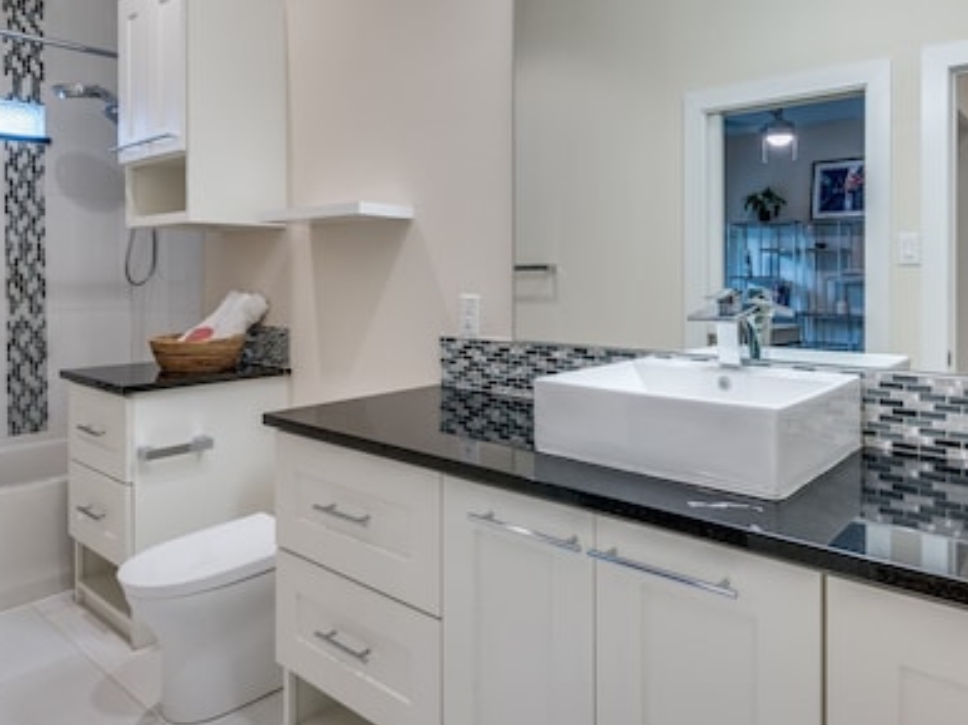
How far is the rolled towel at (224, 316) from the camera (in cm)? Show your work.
Opposite edges: (180, 337), (268, 303)
Real span ≈ 34.8 cm
Apparent span = √((268 − 180)² + (337 − 303)²) = 94 px
Focal length ≈ 740 px
Distance = focal length × real span / apparent span = 740 × 34.8 / 94 = 274.0 cm
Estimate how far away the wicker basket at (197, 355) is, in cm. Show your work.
Opposite edges: (151, 353), (242, 352)
Real span ≈ 31.1 cm
Apparent span = √((242 − 151)² + (353 − 352)²) = 91 px
Distance = focal length × real span / apparent span = 740 × 31.1 / 91 = 252.9 cm
